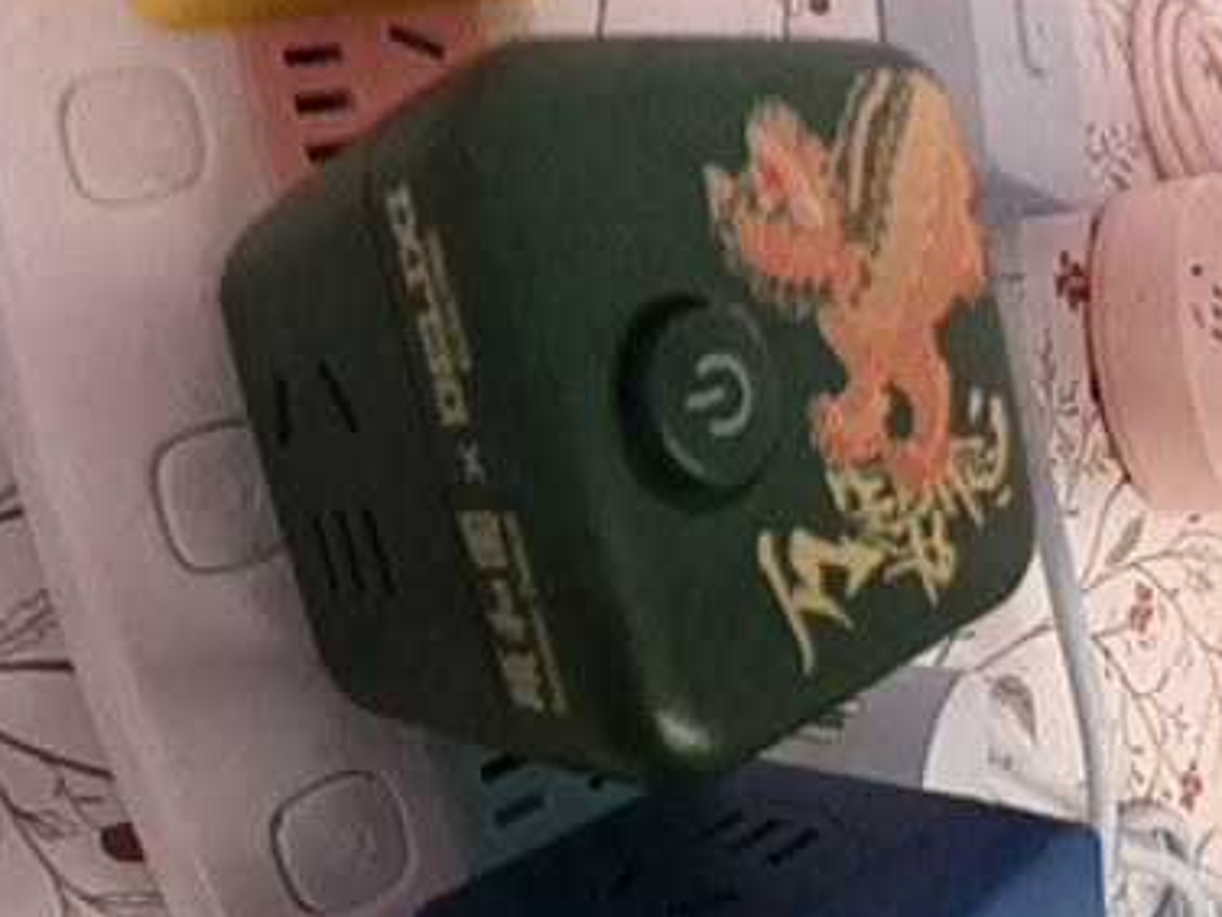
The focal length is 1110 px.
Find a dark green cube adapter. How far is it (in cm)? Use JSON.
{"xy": [625, 372], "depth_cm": 7.2}
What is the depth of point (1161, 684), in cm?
31.0
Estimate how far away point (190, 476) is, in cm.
11.1
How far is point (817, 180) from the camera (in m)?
0.082
